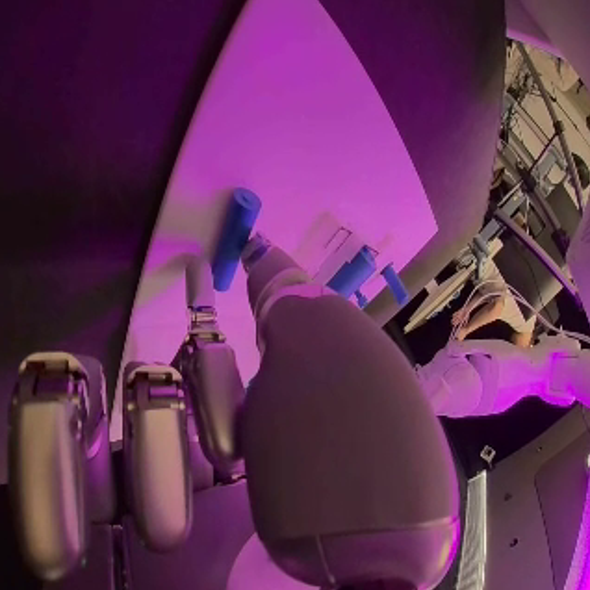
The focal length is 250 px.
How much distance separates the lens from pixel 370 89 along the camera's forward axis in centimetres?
12.2

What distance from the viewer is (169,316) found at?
0.152 m

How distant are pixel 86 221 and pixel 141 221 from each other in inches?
1.03

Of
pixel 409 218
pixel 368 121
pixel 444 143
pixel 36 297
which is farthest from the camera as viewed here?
pixel 409 218

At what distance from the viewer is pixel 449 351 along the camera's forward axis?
0.427m

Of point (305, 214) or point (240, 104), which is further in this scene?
point (305, 214)

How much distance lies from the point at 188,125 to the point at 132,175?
2.8 centimetres

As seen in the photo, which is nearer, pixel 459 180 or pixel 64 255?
pixel 64 255

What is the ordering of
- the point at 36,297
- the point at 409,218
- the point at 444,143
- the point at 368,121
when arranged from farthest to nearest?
1. the point at 409,218
2. the point at 444,143
3. the point at 368,121
4. the point at 36,297

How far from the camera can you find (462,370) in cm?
39.1

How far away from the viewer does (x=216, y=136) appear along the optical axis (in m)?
0.093

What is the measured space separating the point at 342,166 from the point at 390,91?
48 mm

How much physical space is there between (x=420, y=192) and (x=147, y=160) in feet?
0.822

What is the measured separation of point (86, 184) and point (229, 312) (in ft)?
0.430

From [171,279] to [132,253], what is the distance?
2.8 cm

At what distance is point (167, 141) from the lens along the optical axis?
86 mm

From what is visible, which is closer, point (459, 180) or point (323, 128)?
point (323, 128)

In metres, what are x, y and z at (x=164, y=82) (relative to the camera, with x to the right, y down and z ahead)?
(-0.042, -0.062, 0.070)

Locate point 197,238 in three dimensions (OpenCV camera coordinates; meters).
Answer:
(-0.050, -0.025, 0.124)

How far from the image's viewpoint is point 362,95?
12.2 cm

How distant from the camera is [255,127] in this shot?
101 mm

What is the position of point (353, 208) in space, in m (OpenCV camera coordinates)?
(0.046, -0.054, 0.192)

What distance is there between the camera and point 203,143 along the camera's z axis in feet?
0.302
